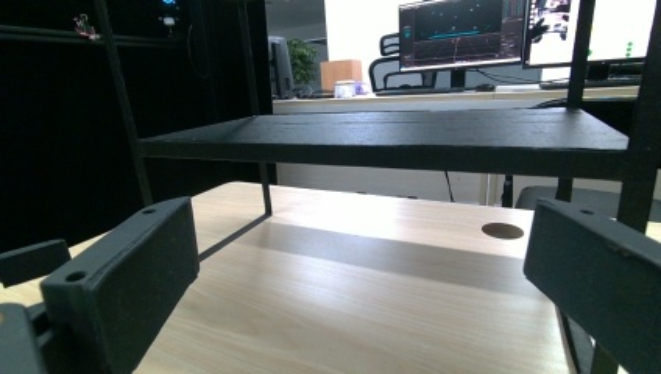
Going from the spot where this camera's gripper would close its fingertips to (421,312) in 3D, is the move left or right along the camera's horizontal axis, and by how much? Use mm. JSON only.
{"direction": "right", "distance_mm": 86}

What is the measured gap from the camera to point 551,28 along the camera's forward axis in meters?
1.505

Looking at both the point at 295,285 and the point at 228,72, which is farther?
the point at 228,72

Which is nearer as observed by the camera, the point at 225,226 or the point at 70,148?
the point at 225,226

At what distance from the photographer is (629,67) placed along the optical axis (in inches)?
60.83

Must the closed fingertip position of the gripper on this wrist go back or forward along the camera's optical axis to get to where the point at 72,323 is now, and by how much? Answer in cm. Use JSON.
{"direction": "back", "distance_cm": 5.6}

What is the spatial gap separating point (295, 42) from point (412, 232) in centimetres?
434.1

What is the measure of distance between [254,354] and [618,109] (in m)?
0.867

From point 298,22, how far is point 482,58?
309.4 cm

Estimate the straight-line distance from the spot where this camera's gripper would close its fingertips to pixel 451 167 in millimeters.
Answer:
129

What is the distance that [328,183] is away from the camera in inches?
76.26

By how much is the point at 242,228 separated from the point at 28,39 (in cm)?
107.9

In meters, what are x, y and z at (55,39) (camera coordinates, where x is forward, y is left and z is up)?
(1.113, 0.907, 0.486)

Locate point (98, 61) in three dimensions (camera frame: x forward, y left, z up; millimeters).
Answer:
(1256, 862, 468)

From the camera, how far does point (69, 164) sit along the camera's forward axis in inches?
47.11

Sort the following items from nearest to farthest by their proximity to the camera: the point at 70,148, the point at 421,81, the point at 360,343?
the point at 360,343
the point at 70,148
the point at 421,81

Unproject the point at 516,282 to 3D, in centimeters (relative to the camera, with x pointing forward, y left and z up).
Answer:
(38.8, -21.5, -11.1)

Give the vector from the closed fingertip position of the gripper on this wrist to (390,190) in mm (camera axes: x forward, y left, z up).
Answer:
(1673, -308, -15)

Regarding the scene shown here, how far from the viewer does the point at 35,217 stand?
1.116 metres

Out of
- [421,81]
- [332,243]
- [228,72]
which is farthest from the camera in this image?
[421,81]

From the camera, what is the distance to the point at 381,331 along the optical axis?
0.330 m

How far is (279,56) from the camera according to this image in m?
2.163

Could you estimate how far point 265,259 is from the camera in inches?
18.54

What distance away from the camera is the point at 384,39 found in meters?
2.580

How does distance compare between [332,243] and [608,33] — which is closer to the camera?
[332,243]

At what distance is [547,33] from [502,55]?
209 millimetres

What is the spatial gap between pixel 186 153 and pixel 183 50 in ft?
4.904
